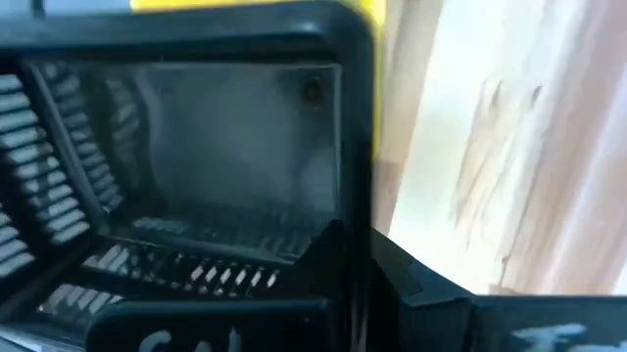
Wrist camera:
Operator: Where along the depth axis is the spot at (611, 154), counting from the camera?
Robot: About 9.1 in from the camera.
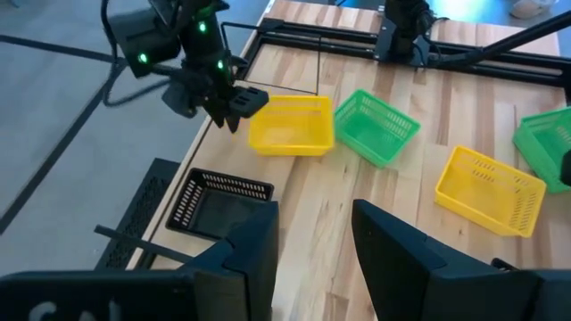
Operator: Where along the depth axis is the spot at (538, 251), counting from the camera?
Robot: About 19.3 in from the camera.
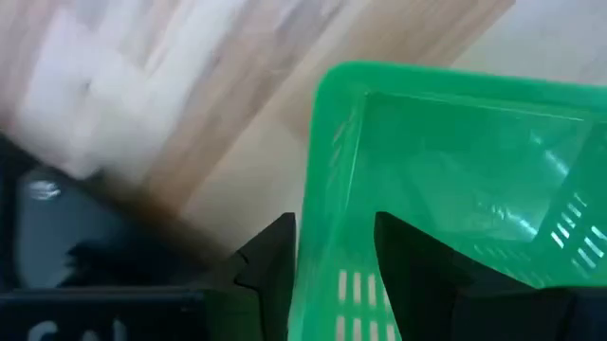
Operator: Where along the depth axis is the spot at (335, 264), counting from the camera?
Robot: About 6.2 in from the camera.
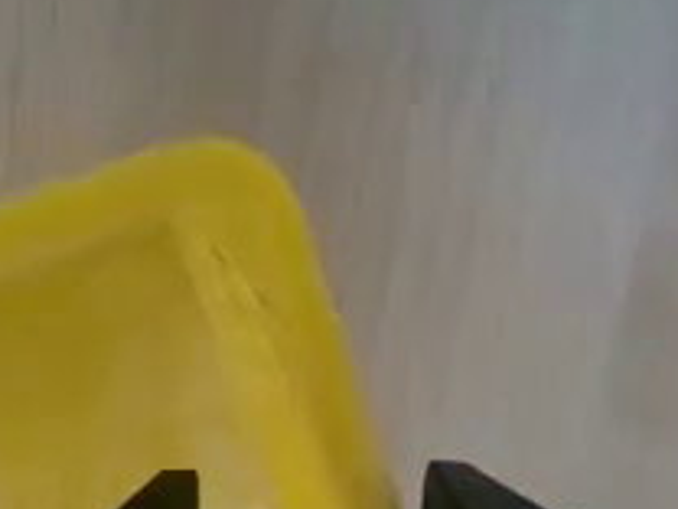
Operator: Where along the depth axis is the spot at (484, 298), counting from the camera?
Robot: About 6.7 in from the camera.
